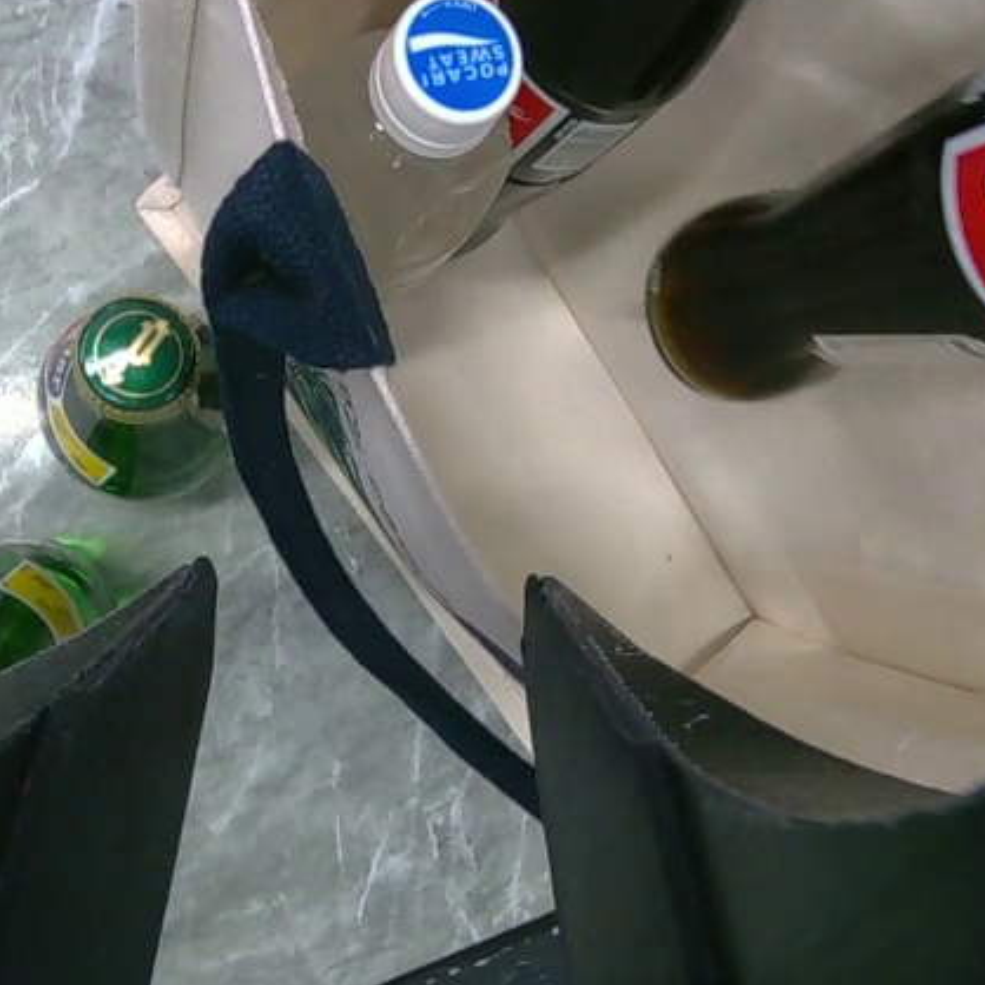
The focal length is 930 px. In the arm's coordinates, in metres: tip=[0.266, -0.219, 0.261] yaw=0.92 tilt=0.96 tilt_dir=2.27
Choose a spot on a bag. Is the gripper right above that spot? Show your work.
Bag: at (896, 559)
Going straight down, the gripper lands at: (216, 550)
Error right in the picture ≈ 0.239 m
Error up in the picture ≈ 0.000 m
Picture right, in the arm's axes = (cos(yaw), sin(yaw)) = (cos(0.92), sin(0.92)) = (0.606, 0.796)
Picture up, in the arm's axes = (-sin(yaw), cos(yaw)) = (-0.796, 0.606)
Move = error right × picture right + error up × picture up = 0.239 × (0.606, 0.796) + 0.000 × (-0.796, 0.606) = (0.145, 0.190) m
Goal = tip + move = (0.266, -0.219) + (0.145, 0.190) = (0.411, -0.029) m
Length of the move = √(0.145² + 0.190²) = 0.239 m
Lined up (within 0.02 m)? 0.239 ≥ 0.02, so no
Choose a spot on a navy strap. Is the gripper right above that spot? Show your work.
Navy strap: at (291, 293)
Going straight down, the gripper lands at: (216, 550)
Error right in the picture ≈ -0.014 m (as if seen from straight overhead; perspective puts the point's pixel right of the landing spot)
Error up in the picture ≈ 0.047 m
Picture right, in the arm's axes = (cos(yaw), sin(yaw)) = (cos(0.92), sin(0.92)) = (0.606, 0.796)
Picture up, in the arm's axes = (-sin(yaw), cos(yaw)) = (-0.796, 0.606)
Move = error right × picture right + error up × picture up = -0.014 × (0.606, 0.796) + 0.047 × (-0.796, 0.606) = (-0.046, 0.017) m
Goal = tip + move = (0.266, -0.219) + (-0.046, 0.017) = (0.220, -0.202) m
Length of the move = √((-0.046)² + 0.017²) = 0.049 m
Lined up (within 0.02 m)? 0.049 ≥ 0.02, so no
